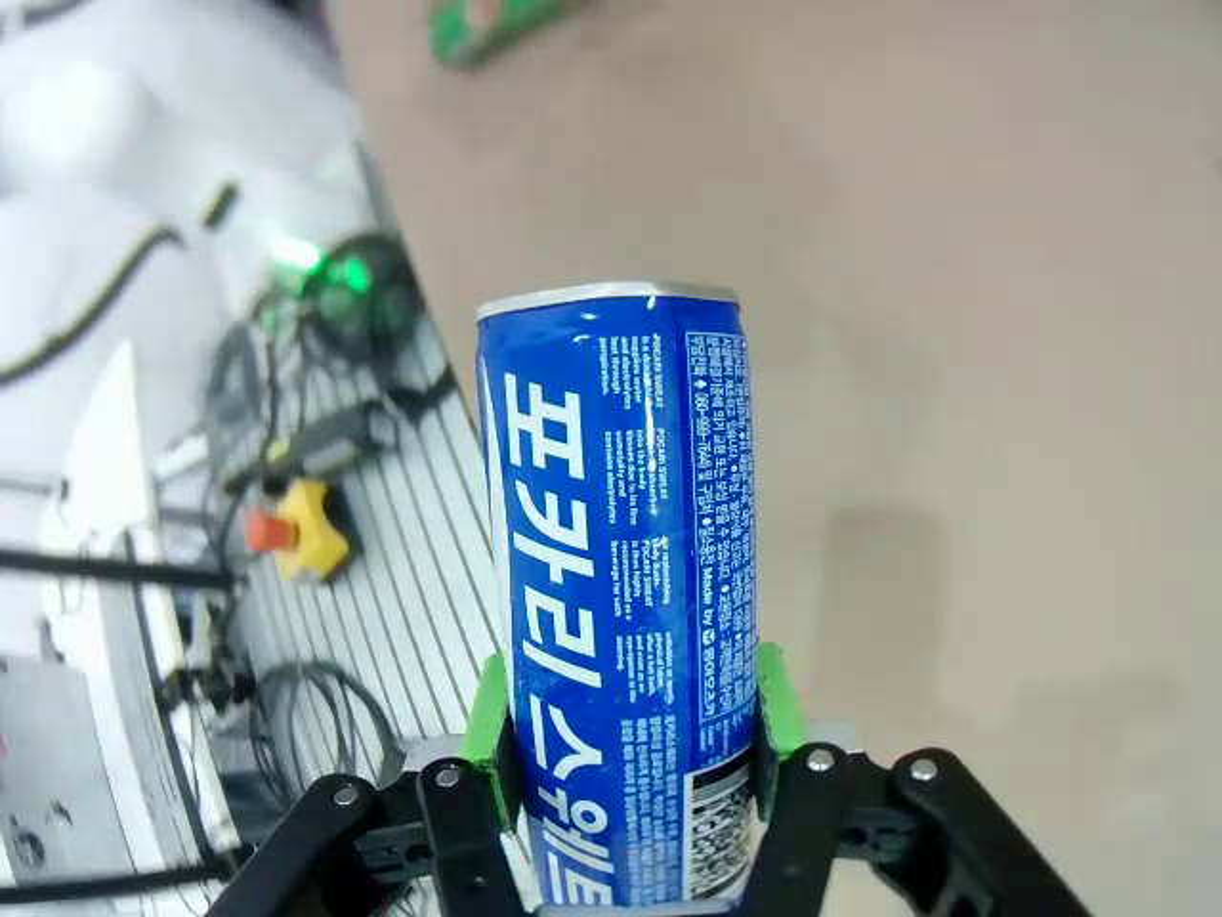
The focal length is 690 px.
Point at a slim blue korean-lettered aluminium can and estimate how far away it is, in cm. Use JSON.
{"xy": [613, 383], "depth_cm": 9.7}
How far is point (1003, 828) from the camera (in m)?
0.08
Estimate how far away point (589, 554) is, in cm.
10.1
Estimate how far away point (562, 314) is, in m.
0.10
